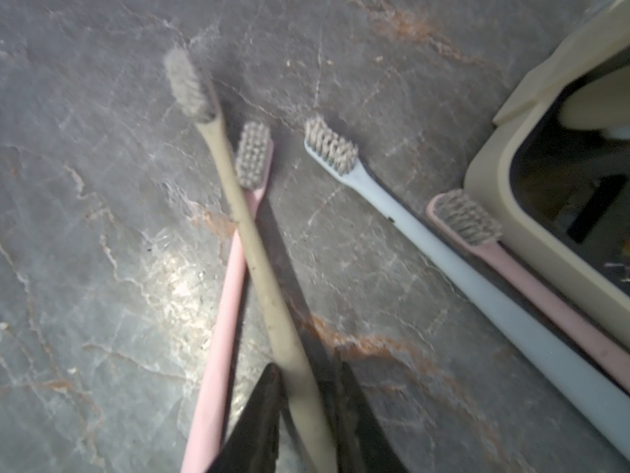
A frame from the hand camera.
Query: How far does the light blue toothbrush at 455,266 lie from the point of view of this shot?
A. 4 inches
B. 2 inches
C. 8 inches
D. 1 inch
Result: A
Query: Let me know the depth of the point at 564,210.
A. 2 inches
B. 3 inches
Result: B
Query: How far does the camera sit from the beige toothbrush at 259,262?
A. 4 inches
B. 8 inches
Result: A
Query: I'd like to know the distance between the light blue toothbrush at 455,266 and the point at 182,316.
A. 4 inches
B. 3 inches
C. 6 inches
Result: A
Query: Please tell me the depth of the pink toothbrush at 226,311 as seen from the camera.
A. 33 inches
B. 4 inches
C. 16 inches
D. 8 inches
Result: B
